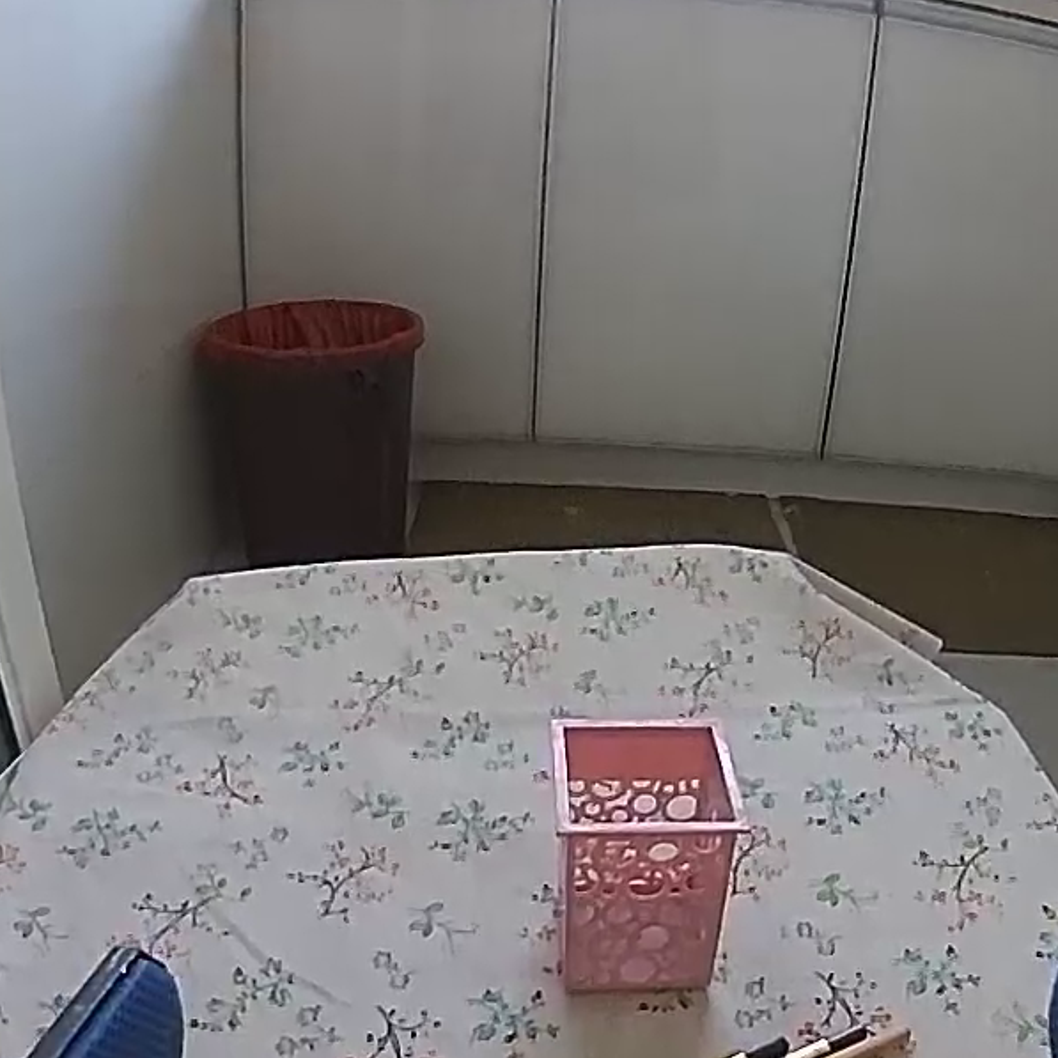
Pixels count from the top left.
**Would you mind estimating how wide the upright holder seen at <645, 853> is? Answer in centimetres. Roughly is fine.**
about 7 centimetres

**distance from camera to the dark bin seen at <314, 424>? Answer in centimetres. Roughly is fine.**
about 118 centimetres

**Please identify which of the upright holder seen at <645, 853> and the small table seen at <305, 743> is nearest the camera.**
the upright holder

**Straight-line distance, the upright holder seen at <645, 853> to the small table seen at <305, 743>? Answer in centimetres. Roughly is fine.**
about 24 centimetres

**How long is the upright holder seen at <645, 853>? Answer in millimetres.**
about 115 millimetres

